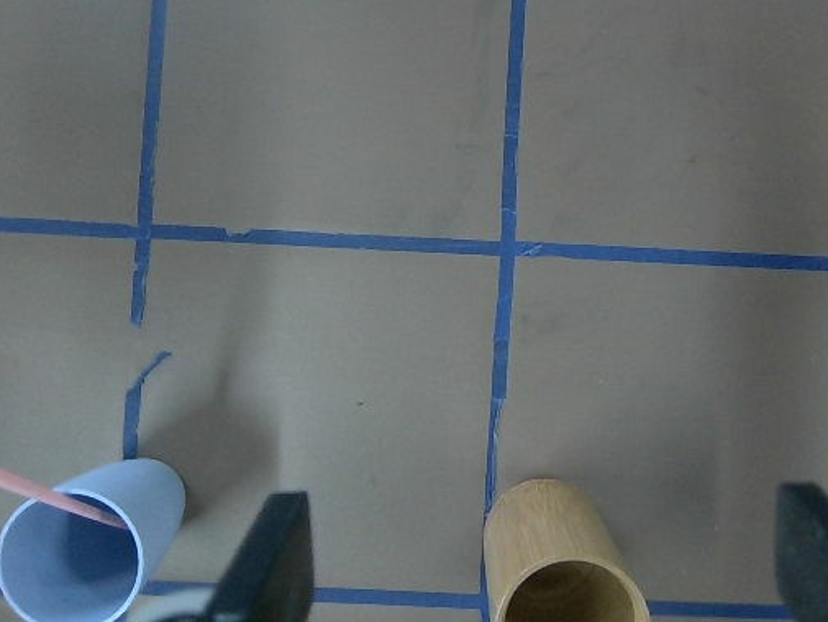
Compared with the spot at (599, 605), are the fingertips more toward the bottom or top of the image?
top
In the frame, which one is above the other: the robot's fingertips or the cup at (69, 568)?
the robot's fingertips
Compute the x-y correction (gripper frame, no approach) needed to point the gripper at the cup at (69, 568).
left: 25.9 centimetres, down: 17.6 centimetres
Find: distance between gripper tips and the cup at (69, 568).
41.6 centimetres
